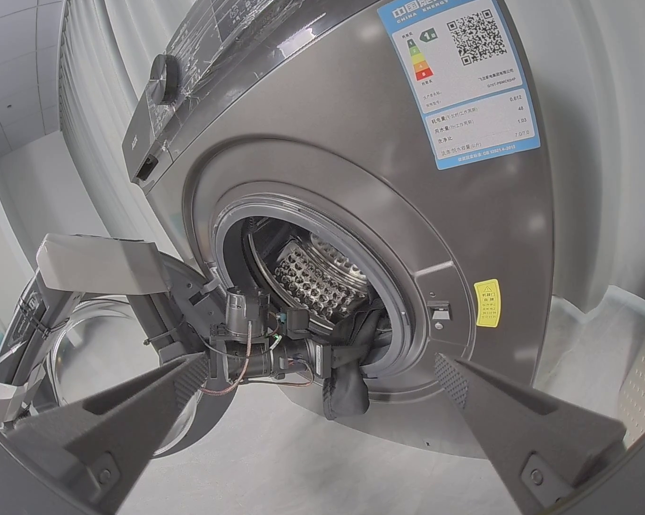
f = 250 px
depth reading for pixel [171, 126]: 245 millimeters
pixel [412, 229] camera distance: 189 millimeters
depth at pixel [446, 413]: 319 millimeters
